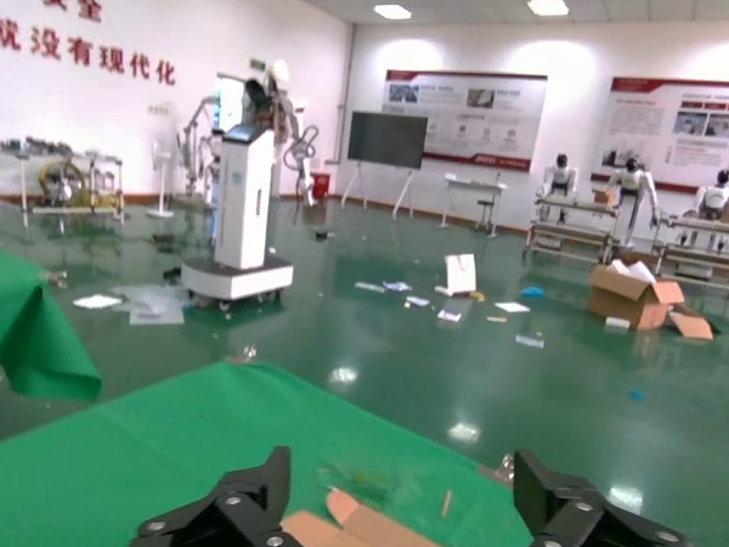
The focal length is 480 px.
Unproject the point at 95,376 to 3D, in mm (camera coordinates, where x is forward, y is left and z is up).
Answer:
(1267, 713, -273)

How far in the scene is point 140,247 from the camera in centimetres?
437.2

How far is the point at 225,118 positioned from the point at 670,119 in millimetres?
6487

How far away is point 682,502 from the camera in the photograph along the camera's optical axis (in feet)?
6.183

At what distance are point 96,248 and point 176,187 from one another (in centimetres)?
287.6

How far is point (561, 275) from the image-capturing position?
5.604 metres

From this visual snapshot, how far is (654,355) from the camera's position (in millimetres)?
3450

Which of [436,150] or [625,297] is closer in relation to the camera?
[625,297]

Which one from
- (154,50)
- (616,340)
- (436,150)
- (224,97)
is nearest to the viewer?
(616,340)

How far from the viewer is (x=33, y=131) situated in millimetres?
5360

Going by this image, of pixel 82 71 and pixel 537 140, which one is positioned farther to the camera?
pixel 537 140

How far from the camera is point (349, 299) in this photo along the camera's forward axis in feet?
12.378

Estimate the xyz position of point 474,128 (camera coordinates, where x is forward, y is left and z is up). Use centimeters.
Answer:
(792.7, -184.2, 242.8)

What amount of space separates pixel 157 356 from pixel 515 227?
21.409 feet

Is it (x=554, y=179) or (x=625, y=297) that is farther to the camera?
(x=554, y=179)

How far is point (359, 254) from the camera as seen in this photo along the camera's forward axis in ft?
17.412

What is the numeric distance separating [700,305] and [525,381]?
359.5cm

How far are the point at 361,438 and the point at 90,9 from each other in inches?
260.70

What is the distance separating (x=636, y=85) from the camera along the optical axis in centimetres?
683.0

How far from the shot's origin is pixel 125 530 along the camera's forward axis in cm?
52.0

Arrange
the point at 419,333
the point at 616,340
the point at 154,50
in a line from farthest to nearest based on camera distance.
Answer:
the point at 154,50 > the point at 616,340 > the point at 419,333

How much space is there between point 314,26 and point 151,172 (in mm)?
3892

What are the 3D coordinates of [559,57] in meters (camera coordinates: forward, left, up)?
(7.251, -3.014, 3.333)
